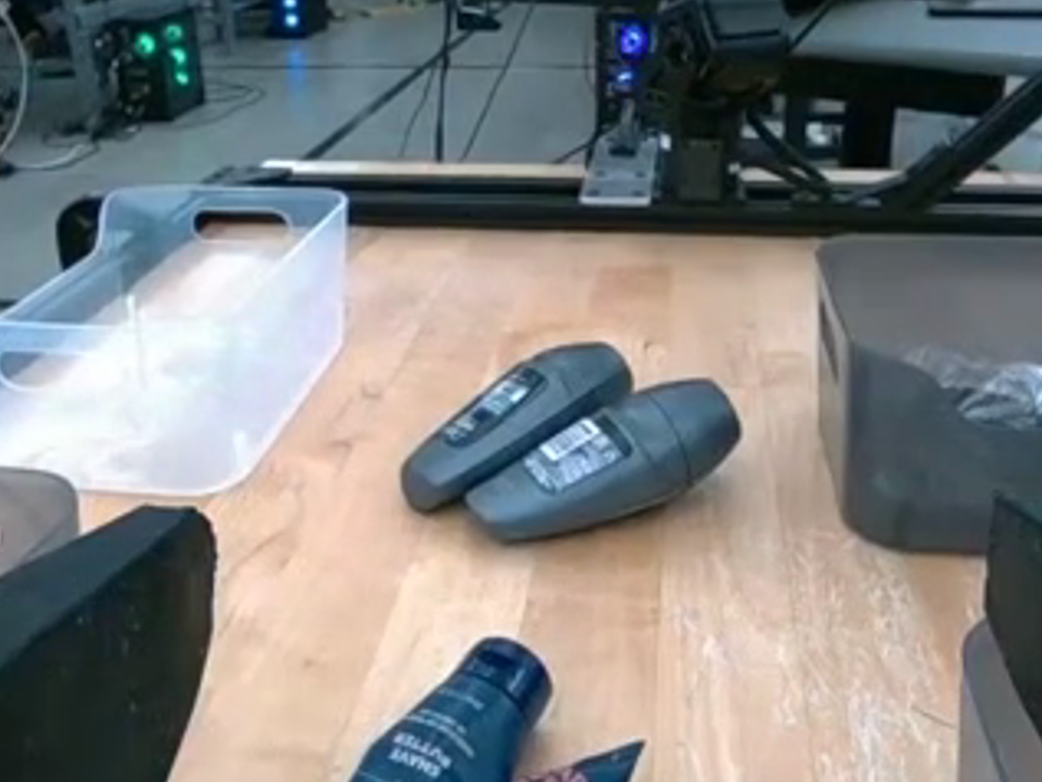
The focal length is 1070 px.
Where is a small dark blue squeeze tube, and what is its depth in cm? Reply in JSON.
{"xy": [435, 770], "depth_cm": 28.0}
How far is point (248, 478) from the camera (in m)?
0.470
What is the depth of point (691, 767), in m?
0.310
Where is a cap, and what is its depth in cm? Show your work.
Pixel: (501, 662)
Edge pixels: (471, 648), (547, 700)
Size in the image = √((547 - 471)² + (700 - 648)²) = 92 px
True size ≈ 2.7 cm
Distance = focal length · true size / size in the image = 1070 · 2.7 / 92 = 31.4 cm
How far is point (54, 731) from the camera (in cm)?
7.5
